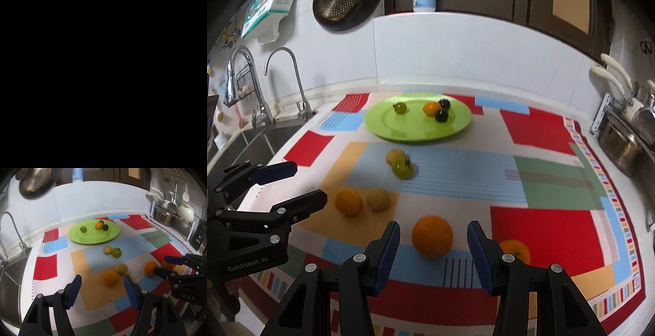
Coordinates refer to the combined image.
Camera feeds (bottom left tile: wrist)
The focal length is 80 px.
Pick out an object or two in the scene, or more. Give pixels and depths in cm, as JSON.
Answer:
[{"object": "tan ball", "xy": [107, 249], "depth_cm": 22.1}, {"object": "green plate", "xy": [112, 235], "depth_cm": 28.5}, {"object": "larger orange", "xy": [150, 268], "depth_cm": 15.7}, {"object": "green fruit", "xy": [116, 252], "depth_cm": 20.9}]

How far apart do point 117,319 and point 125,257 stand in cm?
16.7

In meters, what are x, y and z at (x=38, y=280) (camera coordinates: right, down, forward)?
(-0.174, 0.068, 0.157)

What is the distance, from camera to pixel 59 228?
1.169ft

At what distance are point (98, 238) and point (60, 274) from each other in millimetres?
183

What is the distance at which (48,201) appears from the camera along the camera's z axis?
25.4 centimetres

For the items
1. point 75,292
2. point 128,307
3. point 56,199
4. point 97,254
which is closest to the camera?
point 75,292

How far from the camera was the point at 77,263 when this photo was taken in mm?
211

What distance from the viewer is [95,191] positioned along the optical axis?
0.32 m

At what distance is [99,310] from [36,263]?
234mm

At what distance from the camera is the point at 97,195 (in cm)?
33.8

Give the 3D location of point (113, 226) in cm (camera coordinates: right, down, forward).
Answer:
(4.8, -13.5, 34.3)

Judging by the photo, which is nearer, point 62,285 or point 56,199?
point 62,285

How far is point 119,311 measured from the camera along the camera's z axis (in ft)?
0.41

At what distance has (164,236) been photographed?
0.32 meters

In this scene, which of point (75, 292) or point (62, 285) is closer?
point (75, 292)

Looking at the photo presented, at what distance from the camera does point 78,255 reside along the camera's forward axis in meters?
0.23

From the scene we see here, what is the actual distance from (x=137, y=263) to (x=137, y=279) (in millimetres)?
52
